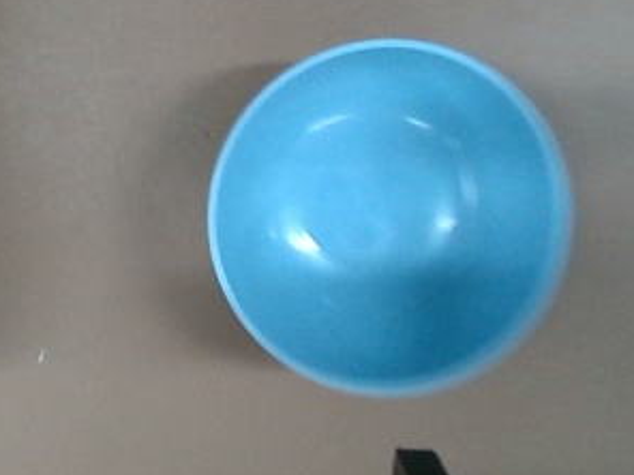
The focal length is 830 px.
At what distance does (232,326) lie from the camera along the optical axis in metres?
0.374

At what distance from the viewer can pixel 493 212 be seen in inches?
13.74

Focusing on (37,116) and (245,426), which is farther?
(245,426)

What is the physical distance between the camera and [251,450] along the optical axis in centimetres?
38.3

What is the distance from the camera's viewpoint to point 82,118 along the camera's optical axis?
0.348m

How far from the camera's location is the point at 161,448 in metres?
0.377

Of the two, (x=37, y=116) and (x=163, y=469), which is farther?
(x=163, y=469)

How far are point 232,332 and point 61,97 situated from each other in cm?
12.9

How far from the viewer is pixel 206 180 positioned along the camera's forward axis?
1.186 ft

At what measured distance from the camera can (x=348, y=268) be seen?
0.361m

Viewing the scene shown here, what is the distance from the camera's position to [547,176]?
328 mm

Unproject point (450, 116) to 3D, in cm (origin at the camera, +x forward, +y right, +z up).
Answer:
(34.2, 5.3, 4.9)

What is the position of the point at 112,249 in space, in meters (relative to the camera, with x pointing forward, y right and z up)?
(0.359, -0.090, -0.005)

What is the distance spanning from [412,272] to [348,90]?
0.083 meters

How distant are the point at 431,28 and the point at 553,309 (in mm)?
137

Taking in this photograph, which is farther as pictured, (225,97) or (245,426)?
(245,426)

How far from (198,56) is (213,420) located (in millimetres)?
163

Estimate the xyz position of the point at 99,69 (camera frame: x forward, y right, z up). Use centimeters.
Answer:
(34.5, -9.3, 7.2)

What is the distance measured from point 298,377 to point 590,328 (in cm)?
13.3

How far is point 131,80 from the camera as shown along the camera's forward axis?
1.143 feet

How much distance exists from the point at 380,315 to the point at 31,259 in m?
0.153
